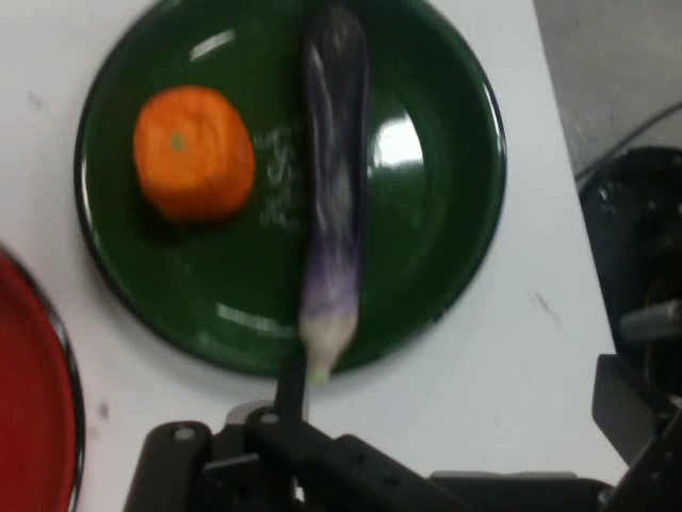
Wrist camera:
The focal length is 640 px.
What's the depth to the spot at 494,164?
13.3 inches
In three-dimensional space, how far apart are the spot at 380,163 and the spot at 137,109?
5.3 inches
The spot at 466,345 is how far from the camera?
13.5 inches
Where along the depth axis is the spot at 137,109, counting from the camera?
13.7 inches
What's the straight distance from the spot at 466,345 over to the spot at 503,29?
7.2 inches
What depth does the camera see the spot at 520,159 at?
14.2 inches
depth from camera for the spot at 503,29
14.7 inches
